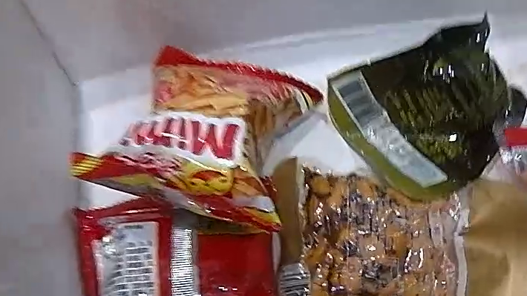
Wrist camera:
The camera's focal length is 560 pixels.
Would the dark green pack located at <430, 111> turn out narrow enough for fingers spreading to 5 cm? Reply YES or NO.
NO.
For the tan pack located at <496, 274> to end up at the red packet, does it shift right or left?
left
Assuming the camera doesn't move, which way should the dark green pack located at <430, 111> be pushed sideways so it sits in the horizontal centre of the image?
left
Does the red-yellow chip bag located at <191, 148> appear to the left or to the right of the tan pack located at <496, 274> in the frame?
left
